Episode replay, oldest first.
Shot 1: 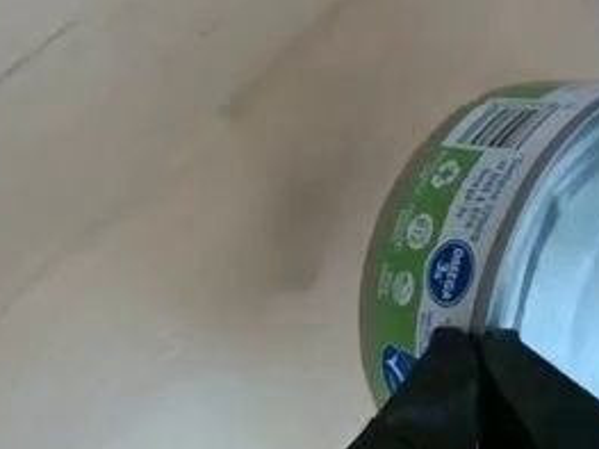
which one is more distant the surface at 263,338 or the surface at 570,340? The surface at 263,338
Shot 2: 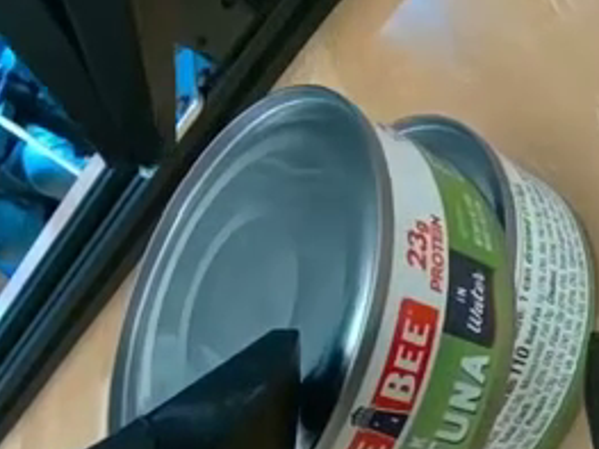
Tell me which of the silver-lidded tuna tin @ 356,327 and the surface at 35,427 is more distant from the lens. The surface at 35,427
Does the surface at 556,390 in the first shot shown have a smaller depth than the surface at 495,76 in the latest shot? Yes
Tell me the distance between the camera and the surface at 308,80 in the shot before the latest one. 0.158 meters
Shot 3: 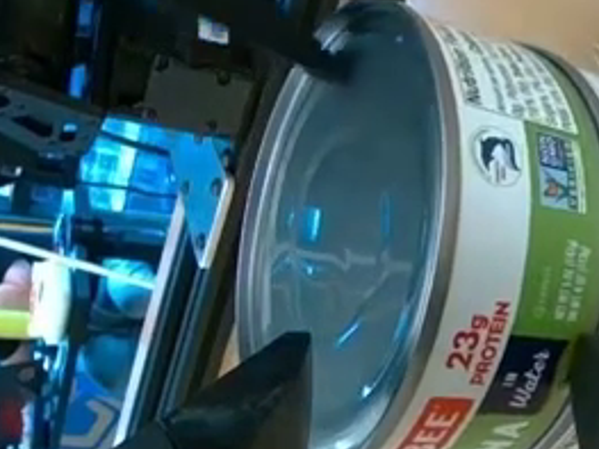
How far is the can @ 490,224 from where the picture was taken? 0.106 meters
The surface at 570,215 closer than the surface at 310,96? Yes
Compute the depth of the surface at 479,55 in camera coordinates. 0.116 meters
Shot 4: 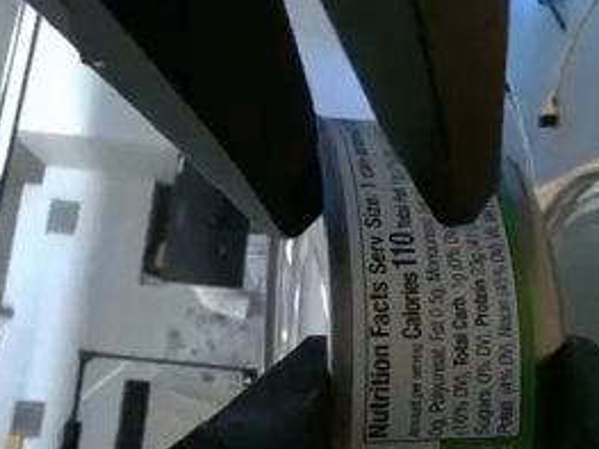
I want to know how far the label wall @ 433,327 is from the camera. 0.094 meters
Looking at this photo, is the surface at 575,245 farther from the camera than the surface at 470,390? Yes
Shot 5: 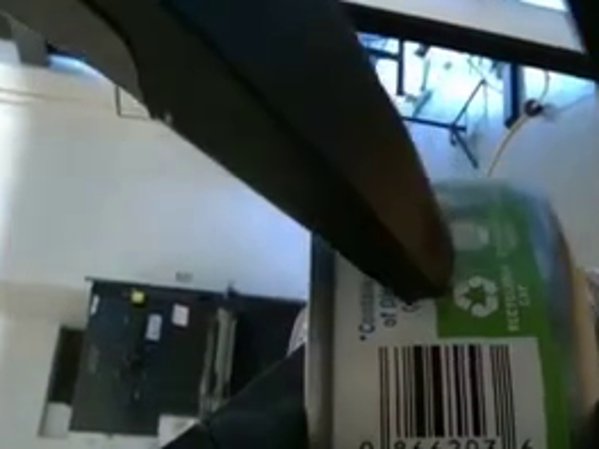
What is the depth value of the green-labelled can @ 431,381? 0.079 meters
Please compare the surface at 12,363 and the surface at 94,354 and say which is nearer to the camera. The surface at 94,354
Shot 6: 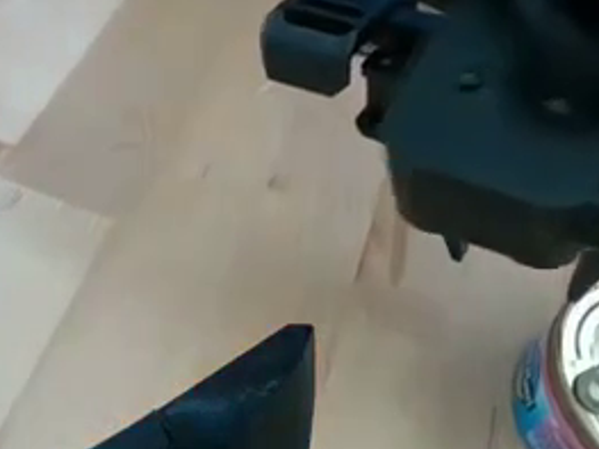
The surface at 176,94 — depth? 0.318 meters
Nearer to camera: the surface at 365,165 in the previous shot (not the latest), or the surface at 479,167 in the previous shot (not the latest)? The surface at 365,165 in the previous shot (not the latest)
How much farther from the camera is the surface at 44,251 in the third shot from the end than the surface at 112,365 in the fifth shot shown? 0.899 meters
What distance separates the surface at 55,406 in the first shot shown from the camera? 0.131 meters
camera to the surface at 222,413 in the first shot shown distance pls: 0.157 meters
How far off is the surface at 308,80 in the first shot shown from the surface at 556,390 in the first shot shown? 0.097 meters
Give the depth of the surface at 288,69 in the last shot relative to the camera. 0.205 meters
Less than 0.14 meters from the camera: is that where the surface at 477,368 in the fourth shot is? Yes
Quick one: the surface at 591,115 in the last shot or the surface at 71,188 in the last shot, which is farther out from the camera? The surface at 71,188 in the last shot
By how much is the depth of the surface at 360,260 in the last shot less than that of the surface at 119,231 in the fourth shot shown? 3.516 meters
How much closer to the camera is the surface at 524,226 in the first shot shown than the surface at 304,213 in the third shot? 0.049 meters
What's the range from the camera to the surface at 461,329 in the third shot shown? 0.107 meters
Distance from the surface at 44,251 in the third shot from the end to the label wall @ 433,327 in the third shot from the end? 3.900 meters
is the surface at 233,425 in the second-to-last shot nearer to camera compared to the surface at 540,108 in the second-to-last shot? Yes
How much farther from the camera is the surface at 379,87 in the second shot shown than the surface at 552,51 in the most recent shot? 0.099 meters
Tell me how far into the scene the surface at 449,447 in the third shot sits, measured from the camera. 0.117 meters
